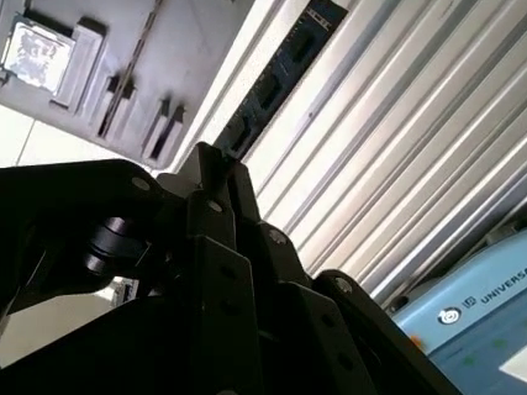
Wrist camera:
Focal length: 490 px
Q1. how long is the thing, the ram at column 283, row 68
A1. 2.1 inches

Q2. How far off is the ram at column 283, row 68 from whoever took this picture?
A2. 5.5 inches

